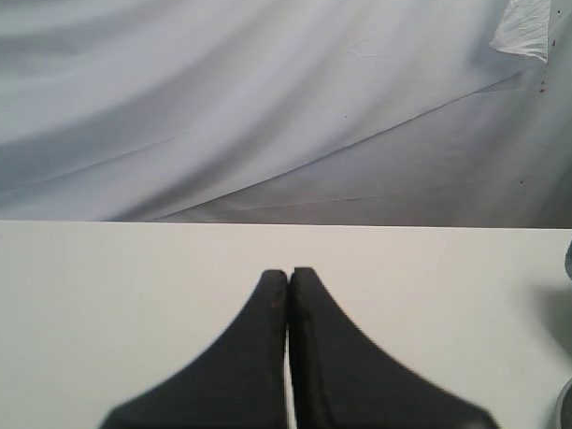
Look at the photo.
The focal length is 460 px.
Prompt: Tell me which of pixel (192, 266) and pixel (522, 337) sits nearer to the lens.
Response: Pixel (522, 337)

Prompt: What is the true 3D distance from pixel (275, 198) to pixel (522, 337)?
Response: 49.1 cm

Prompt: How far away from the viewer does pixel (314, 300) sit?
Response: 9.8 cm

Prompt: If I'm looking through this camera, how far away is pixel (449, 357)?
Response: 34.2 cm

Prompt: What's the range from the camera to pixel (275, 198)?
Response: 79.1 cm

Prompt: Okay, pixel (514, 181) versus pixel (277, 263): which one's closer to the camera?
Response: Pixel (277, 263)

